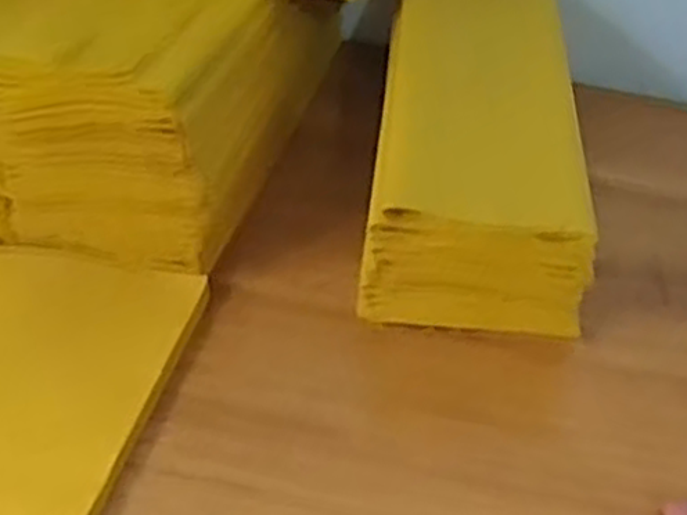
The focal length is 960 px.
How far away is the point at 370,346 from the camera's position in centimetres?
56.3

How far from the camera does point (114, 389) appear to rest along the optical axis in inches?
20.58

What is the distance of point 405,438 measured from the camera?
1.699 feet

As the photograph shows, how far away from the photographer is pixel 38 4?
0.615 meters

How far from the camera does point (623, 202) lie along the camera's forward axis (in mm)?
670

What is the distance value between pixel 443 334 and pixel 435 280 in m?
0.045

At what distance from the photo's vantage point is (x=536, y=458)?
51.2 centimetres

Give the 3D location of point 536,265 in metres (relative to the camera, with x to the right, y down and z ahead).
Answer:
(0.108, 0.004, 0.525)

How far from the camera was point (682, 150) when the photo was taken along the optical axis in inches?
27.73

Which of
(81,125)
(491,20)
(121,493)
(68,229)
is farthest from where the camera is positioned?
(491,20)

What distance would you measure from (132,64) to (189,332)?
0.499 feet

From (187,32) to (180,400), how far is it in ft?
0.683

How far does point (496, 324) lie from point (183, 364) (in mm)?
181

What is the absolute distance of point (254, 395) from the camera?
538 mm

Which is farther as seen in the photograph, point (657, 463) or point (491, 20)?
point (491, 20)

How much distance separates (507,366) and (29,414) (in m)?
0.260

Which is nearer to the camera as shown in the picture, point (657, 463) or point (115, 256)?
point (657, 463)

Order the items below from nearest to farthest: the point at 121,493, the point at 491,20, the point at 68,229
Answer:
the point at 121,493, the point at 68,229, the point at 491,20

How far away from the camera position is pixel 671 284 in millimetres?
604

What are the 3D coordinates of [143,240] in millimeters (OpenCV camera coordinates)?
(-117, -10, 584)

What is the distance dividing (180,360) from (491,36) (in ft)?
0.984

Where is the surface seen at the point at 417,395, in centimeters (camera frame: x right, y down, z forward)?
(4.2, 7.8, 53.8)

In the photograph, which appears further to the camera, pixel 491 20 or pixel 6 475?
pixel 491 20
